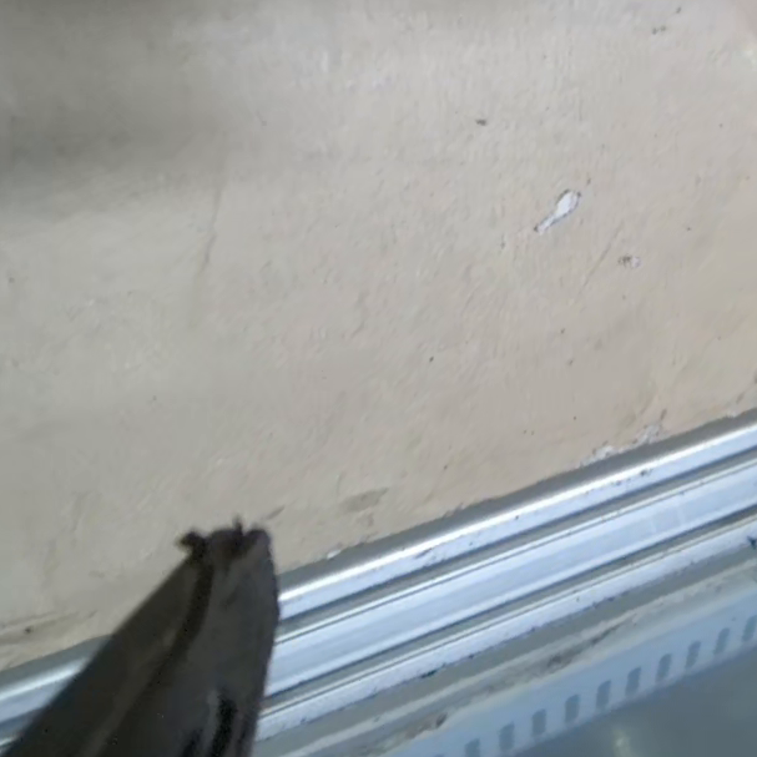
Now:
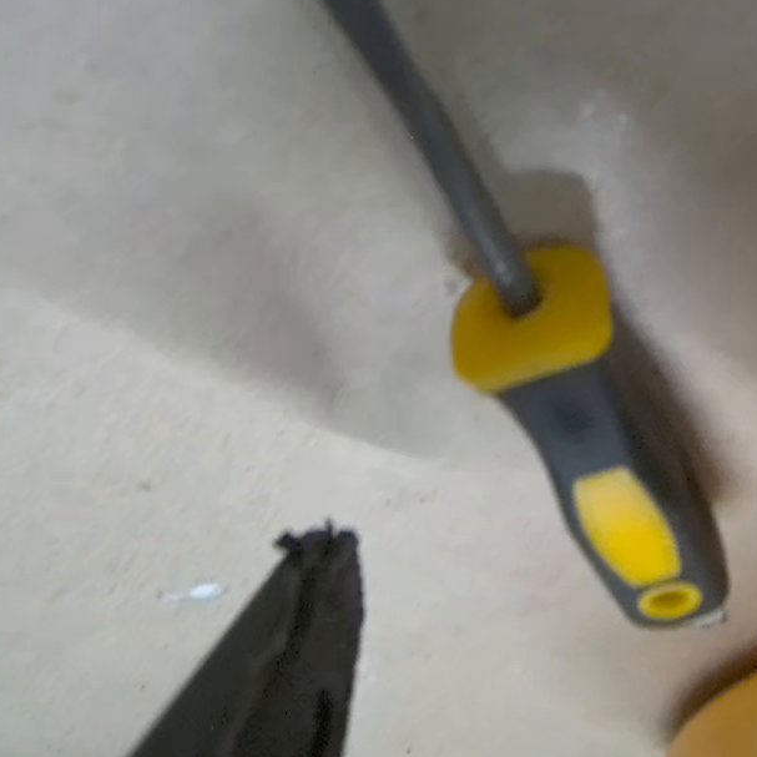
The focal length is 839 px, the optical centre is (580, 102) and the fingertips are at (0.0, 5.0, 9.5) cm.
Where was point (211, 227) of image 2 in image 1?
out of view
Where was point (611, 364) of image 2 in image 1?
out of view
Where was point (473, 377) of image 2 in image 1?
out of view
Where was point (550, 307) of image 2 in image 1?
out of view
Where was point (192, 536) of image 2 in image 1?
[534, 154]
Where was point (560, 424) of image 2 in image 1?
out of view
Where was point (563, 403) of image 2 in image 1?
out of view
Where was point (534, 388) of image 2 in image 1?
out of view
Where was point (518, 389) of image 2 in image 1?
out of view
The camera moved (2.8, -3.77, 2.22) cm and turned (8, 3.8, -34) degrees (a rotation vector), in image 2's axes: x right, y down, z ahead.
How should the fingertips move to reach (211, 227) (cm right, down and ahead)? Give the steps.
In image 1: out of view, so can't triangulate
Depth by eye: about 8.4 cm
Right of the camera = (x - centre x) * depth / focal length = (211 - 580) * 8.4 / 839 = -3.7 cm
Down from the camera = (y - centre y) * depth / focal length = (227 - 102) * 8.4 / 839 = 1.3 cm
Offset = (right, down, depth) - fingertips = (-3.7, 1.3, 8.4) - (0.0, 5.0, 9.5) = (-3.7, -3.7, -1.1) cm
Would the fingertips close on that exact spot? no
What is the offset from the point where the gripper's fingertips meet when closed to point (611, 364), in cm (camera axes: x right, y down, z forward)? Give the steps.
In image 1: out of view, so can't triangulate
Depth by eye: about 8.7 cm
Right of the camera = (x - centre x) * depth / focal length = (611 - 580) * 8.7 / 839 = 0.3 cm
Down from the camera = (y - centre y) * depth / focal length = (364 - 102) * 8.7 / 839 = 2.7 cm
Offset = (right, down, depth) - fingertips = (0.3, 2.7, 8.7) - (0.0, 5.0, 9.5) = (0.3, -2.3, -0.8) cm
Would the fingertips close on that exact spot? no
